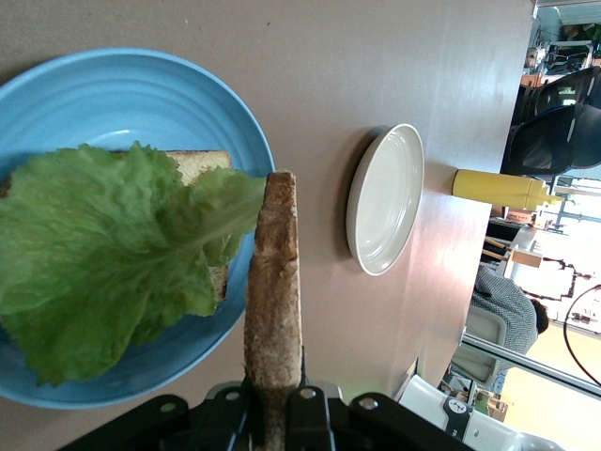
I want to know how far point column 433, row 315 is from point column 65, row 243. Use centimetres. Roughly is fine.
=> roughly 91 cm
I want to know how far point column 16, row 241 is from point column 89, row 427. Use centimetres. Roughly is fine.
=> roughly 15 cm
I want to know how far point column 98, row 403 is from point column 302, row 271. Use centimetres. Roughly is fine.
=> roughly 22 cm
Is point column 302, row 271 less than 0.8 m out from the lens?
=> yes
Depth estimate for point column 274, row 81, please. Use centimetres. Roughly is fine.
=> roughly 29 cm
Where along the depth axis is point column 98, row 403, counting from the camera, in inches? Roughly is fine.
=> roughly 8 in
